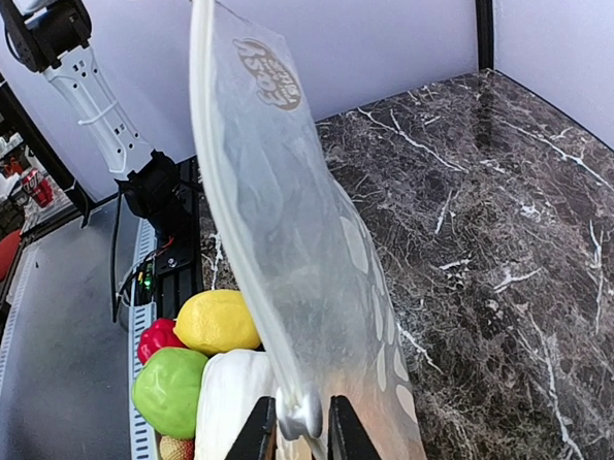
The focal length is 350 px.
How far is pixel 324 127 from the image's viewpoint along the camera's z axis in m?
0.68

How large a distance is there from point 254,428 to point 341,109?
0.74m

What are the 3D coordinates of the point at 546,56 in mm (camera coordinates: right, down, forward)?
(480, -348, 537)

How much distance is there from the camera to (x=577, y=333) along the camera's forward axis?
0.30m

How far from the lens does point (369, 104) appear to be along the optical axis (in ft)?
2.28

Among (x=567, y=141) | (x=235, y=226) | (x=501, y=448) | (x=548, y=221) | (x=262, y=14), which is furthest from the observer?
(x=262, y=14)

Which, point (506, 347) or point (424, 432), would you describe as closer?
point (424, 432)

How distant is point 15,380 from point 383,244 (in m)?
0.67

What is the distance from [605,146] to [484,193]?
10.97 inches

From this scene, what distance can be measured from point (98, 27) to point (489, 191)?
70.7 centimetres

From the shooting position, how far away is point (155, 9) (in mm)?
503

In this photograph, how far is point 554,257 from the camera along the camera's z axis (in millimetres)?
365

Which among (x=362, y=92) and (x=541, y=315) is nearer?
(x=541, y=315)

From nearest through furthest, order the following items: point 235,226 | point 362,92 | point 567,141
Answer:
point 235,226
point 567,141
point 362,92

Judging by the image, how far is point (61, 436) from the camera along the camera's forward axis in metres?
0.36

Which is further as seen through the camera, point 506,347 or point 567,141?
point 567,141

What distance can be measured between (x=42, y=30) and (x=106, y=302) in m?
0.42

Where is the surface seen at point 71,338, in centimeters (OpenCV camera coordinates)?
(-38.7, 17.9, 47.5)

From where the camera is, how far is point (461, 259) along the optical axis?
1.327 ft

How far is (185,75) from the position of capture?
1.983ft

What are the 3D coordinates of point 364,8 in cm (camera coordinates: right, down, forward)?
(11.6, -43.9, 60.3)

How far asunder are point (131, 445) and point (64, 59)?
0.48 metres

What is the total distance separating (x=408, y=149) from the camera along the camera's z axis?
0.57 m
